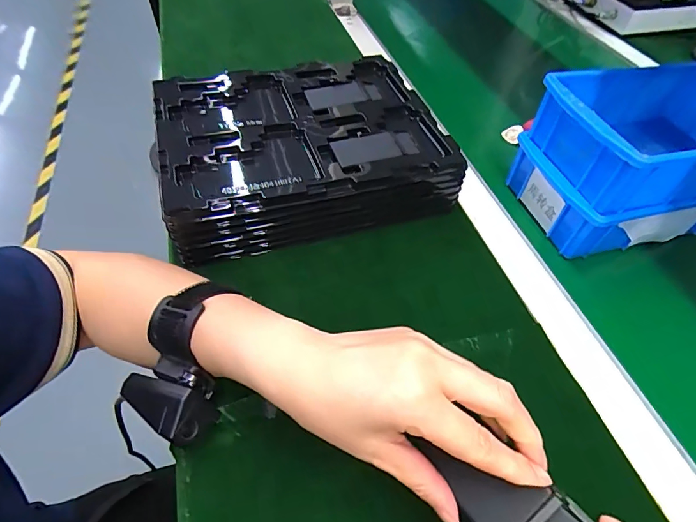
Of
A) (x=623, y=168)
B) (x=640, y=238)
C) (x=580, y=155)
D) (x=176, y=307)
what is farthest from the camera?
(x=640, y=238)

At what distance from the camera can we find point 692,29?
2.406 feet

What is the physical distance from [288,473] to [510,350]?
19.7cm

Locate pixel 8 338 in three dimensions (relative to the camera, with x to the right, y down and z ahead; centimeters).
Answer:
(-20.4, 4.7, 24.1)

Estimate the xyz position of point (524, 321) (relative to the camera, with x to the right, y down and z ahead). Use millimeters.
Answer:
(153, 52, 348)

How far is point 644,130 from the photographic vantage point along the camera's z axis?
1.448ft

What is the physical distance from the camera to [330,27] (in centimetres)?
72.5

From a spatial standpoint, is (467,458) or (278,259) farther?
(278,259)

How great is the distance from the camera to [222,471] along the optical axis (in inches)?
10.29

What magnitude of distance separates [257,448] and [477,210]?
293 millimetres

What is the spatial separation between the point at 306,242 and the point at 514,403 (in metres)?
0.238

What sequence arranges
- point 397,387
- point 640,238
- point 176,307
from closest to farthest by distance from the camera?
point 397,387 → point 176,307 → point 640,238

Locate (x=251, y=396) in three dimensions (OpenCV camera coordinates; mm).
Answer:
(-69, 98, 290)

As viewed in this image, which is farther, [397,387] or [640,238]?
[640,238]

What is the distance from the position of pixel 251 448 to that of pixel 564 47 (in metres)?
0.910

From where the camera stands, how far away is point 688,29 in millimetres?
733

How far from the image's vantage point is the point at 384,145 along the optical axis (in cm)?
39.0

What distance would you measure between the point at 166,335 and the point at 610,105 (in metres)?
0.475

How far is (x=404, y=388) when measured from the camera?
18.8 centimetres

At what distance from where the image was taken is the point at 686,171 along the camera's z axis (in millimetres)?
326

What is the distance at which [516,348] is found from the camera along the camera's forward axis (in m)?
0.334

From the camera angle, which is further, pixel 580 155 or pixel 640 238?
pixel 640 238

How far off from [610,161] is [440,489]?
28.8 centimetres
